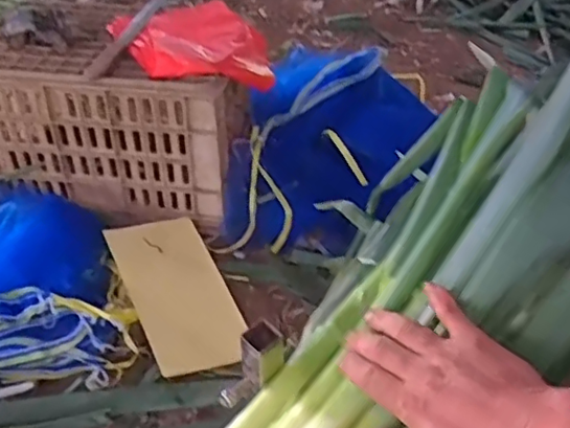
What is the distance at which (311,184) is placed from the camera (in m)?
1.190

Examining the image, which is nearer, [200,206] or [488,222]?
[488,222]

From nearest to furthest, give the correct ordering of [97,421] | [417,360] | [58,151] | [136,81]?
1. [417,360]
2. [97,421]
3. [136,81]
4. [58,151]

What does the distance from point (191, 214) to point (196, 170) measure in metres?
0.097

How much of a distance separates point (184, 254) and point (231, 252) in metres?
0.087

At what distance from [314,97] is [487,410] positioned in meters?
0.951

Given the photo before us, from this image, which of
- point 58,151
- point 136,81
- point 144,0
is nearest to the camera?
point 136,81

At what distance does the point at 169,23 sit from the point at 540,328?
920 millimetres

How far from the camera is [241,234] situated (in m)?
1.128

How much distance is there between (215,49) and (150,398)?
579mm

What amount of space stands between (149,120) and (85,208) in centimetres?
22.3

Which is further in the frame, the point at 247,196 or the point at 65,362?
the point at 247,196

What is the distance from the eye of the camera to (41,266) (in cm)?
97.8

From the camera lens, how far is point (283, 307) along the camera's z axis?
3.439 feet

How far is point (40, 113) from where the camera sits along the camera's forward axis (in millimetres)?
1052

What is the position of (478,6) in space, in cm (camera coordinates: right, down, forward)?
(61.0, -65.3, 195.3)

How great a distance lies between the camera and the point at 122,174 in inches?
43.98

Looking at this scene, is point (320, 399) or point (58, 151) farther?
point (58, 151)

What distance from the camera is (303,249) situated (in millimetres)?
1134

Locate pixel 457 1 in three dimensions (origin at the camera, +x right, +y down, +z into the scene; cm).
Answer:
(55.4, -68.2, 198.8)

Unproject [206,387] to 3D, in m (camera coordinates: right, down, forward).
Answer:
(-0.116, 0.257, 0.921)

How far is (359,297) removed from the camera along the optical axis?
0.539 metres

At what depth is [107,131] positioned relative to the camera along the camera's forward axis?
1.065 metres
